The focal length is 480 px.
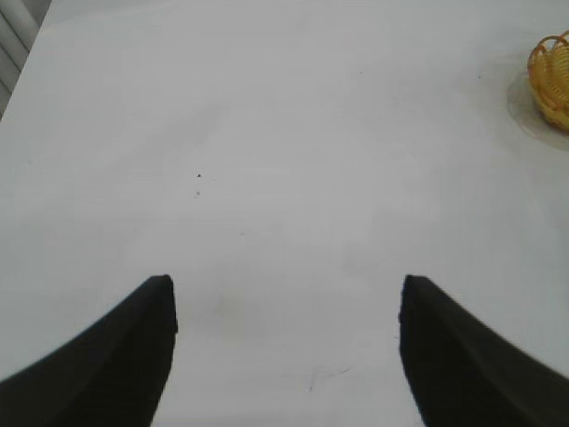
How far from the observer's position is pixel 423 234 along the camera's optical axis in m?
0.393

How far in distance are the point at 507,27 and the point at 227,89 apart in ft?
1.040

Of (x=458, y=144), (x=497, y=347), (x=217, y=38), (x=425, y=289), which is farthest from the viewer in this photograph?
(x=217, y=38)

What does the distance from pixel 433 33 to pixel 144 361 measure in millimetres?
532

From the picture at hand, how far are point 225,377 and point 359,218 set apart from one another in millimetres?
164

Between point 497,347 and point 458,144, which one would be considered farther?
point 458,144

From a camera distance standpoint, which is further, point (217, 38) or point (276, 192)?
point (217, 38)

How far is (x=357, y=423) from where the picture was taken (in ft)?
1.052

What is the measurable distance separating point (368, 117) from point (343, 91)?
43 millimetres

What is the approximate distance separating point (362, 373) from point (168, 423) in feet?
0.445

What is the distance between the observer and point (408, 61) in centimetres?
51.0

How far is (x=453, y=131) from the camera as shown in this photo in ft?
1.483

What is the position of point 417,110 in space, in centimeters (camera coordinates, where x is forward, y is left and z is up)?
(47.0, -13.1, 10.1)

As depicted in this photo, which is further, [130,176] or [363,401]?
[130,176]

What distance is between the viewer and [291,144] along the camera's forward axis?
1.499ft

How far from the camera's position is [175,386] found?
1.120 feet

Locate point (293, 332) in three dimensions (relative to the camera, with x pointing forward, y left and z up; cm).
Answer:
(35.6, -0.7, -8.7)

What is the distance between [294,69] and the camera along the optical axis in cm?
51.6

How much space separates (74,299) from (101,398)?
0.343 meters

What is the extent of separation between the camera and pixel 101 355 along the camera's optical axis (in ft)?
0.266

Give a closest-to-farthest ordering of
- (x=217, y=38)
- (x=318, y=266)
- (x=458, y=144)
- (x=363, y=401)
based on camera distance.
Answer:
(x=363, y=401) < (x=318, y=266) < (x=458, y=144) < (x=217, y=38)

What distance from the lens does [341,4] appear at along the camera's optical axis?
575mm

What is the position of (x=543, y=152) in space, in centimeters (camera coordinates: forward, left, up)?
(43.1, -23.2, 5.5)
